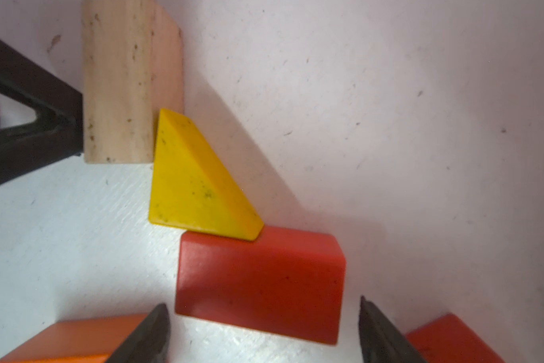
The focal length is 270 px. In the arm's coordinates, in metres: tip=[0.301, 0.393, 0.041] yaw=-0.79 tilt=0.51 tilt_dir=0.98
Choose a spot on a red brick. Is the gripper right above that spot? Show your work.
Red brick: pixel (261, 282)
Spot straight below the gripper: (270, 318)
Offset right in the image ≈ -0.004 m
Offset up in the image ≈ 0.012 m
Image right, in the arm's axes = (cos(yaw), sin(yaw)) = (cos(-0.79), sin(-0.79)) = (0.704, -0.710)
Image up, in the arm's axes = (-sin(yaw), cos(yaw)) = (0.710, 0.704)
Move = offset right × image right + offset up × image up = -0.004 × (0.704, -0.710) + 0.012 × (0.710, 0.704) = (0.006, 0.011) m
New position = tip + move = (0.301, 0.393) + (0.006, 0.011) = (0.307, 0.404) m
Distance to move = √(0.006² + 0.011²) = 0.013 m
Lined up (within 0.02 m)? 0.013 < 0.02, so yes
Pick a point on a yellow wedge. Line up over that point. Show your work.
Yellow wedge: pixel (195, 183)
Spot straight below the gripper: (270, 318)
Offset right in the image ≈ -0.028 m
Offset up in the image ≈ 0.045 m
Image right, in the arm's axes = (cos(yaw), sin(yaw)) = (cos(-0.79), sin(-0.79)) = (0.704, -0.710)
Image up, in the arm's axes = (-sin(yaw), cos(yaw)) = (0.710, 0.704)
Move = offset right × image right + offset up × image up = -0.028 × (0.704, -0.710) + 0.045 × (0.710, 0.704) = (0.012, 0.052) m
New position = tip + move = (0.301, 0.393) + (0.012, 0.052) = (0.313, 0.445) m
Distance to move = √(0.012² + 0.052²) = 0.053 m
Lined up already (within 0.02 m)? 0.053 ≥ 0.02, so no
